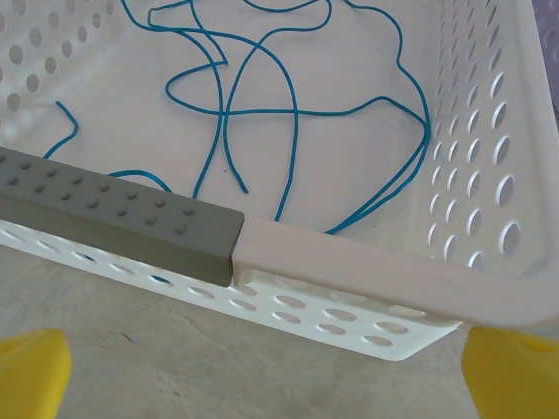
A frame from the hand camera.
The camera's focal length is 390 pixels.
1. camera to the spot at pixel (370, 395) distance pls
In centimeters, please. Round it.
14
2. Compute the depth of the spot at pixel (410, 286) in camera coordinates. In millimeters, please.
71
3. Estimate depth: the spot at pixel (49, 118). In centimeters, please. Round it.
19
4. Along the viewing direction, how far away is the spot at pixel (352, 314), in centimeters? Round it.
11
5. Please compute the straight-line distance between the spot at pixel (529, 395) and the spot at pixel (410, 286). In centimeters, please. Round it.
3
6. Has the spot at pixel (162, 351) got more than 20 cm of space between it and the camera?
no
